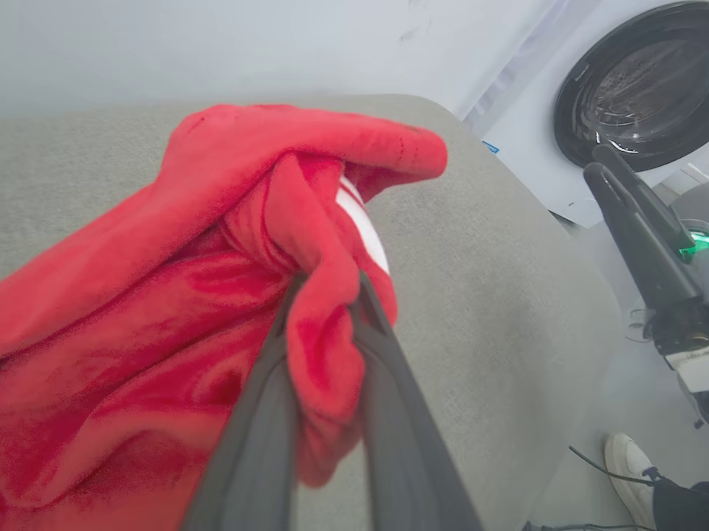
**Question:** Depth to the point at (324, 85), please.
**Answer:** 26.3 in

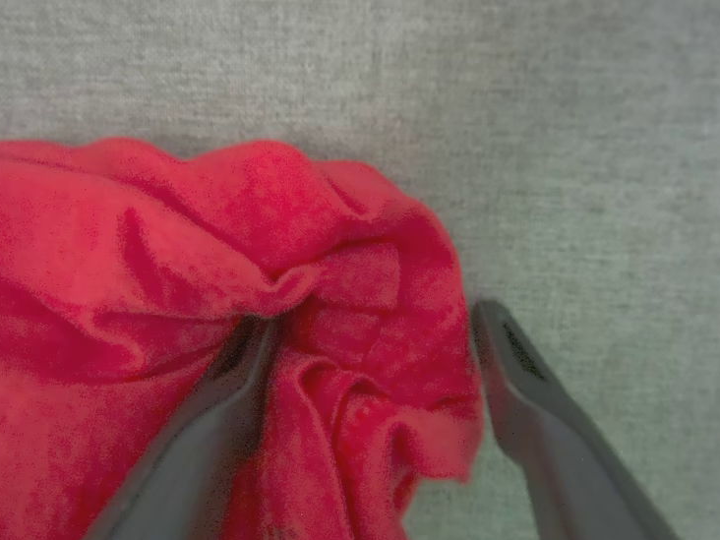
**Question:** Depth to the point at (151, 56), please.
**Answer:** 3.7 in

